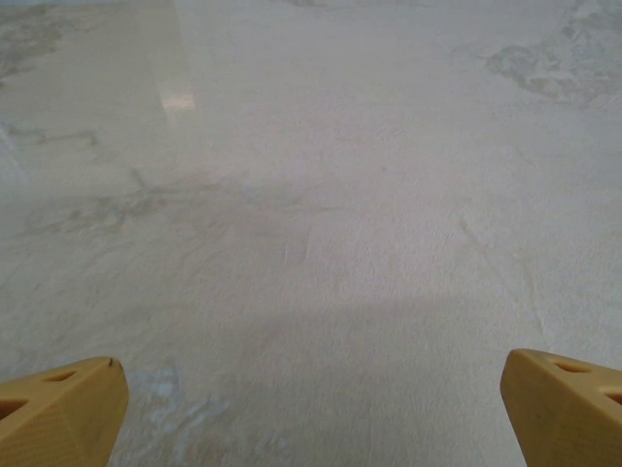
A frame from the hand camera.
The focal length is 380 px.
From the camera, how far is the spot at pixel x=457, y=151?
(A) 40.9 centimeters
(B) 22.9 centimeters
B
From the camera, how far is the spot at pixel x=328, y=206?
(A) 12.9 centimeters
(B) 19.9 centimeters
B
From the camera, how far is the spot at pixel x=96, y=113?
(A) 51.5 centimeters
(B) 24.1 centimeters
B
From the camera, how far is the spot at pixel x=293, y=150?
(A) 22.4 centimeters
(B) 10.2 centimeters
A
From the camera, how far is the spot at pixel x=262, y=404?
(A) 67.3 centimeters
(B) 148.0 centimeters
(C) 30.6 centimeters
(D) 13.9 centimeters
D
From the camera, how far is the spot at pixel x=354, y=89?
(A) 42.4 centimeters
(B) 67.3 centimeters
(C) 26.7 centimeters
C
